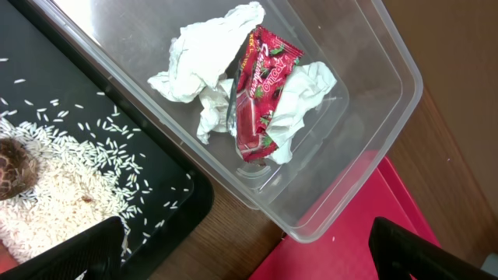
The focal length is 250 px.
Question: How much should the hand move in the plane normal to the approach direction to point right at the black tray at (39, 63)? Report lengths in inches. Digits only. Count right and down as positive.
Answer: [-6.6, -1.6]

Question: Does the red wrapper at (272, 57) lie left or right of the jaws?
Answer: right

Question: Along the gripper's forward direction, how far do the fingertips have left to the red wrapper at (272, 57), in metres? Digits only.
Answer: 0.181

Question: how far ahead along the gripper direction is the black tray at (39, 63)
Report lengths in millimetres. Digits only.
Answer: 137

